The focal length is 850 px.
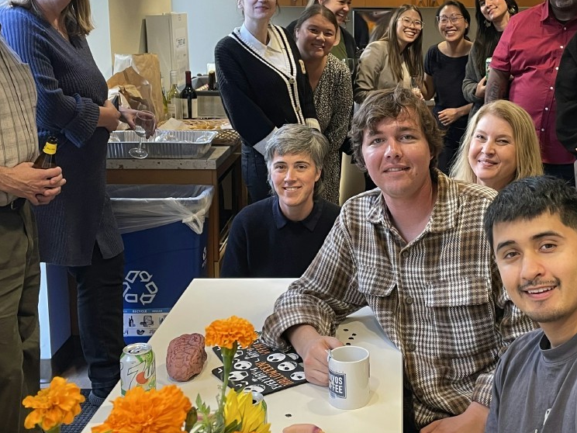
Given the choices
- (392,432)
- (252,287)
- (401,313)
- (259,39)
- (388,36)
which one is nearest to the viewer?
(392,432)

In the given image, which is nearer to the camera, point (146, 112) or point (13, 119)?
point (13, 119)

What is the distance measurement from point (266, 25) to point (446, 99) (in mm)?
1371

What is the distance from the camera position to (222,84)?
3.44 meters

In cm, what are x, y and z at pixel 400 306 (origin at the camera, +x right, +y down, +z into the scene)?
(25, 20, 191)

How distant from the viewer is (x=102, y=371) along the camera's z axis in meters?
3.30

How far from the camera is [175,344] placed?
69.6 inches

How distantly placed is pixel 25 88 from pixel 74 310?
1.49 m

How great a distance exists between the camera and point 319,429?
149 cm

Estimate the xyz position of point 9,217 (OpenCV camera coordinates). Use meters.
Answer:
(-0.74, 0.00, 2.40)

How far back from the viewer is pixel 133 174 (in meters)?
3.75

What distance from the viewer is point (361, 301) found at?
2051mm

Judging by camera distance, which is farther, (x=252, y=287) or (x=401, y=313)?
(x=252, y=287)

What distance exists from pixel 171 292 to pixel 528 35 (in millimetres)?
1845

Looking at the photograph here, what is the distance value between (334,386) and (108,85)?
2870 millimetres

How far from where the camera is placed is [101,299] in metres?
3.24

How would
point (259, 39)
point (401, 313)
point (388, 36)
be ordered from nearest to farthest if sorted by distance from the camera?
point (401, 313) → point (259, 39) → point (388, 36)

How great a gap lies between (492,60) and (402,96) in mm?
1936

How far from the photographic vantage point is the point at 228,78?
3.41 metres

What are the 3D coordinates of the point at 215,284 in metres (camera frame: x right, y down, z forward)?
(-0.19, 0.18, 2.35)

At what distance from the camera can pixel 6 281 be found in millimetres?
2402

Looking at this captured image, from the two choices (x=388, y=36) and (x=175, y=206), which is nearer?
(x=175, y=206)

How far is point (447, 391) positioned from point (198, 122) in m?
2.93
